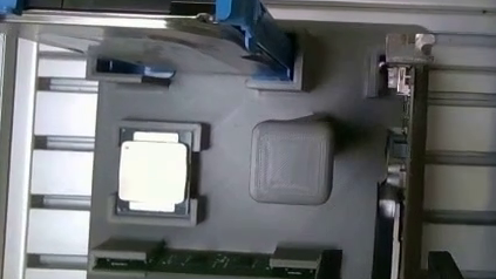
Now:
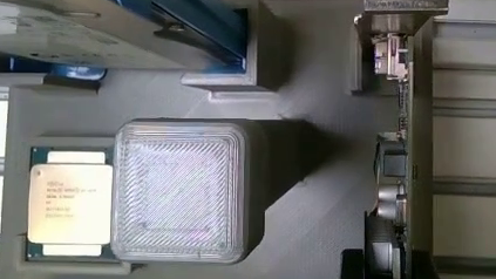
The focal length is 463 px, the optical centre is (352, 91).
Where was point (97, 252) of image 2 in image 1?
[172, 209]
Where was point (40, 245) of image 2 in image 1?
[127, 202]
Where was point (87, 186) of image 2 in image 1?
[165, 159]
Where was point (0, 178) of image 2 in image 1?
[87, 153]
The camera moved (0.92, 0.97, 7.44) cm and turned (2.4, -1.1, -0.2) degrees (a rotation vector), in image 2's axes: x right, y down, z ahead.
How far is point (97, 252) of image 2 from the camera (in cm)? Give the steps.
In image 1: (172, 209)
Lens distortion: small
Corrected for the turn = (172, 209) rotated by (-2.4, 1.1, 0.2) degrees = (180, 228)
Disparity in x = 180 − 97 = 83 px
Pixels from centre = 180 − 352 = -172 px
Depth = (focal length × move right − pixels from centre × move ahead) / disparity = (463 × 0.92 − (-172) × 7.44) / 83 = (425.96 − (-1279.68)) / 83 = 1705.64 / 83 = 20.5 cm
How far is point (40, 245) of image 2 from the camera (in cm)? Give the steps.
In image 1: (127, 202)
Lens distortion: too large to triangulate
Depth ≈ 21.4 cm
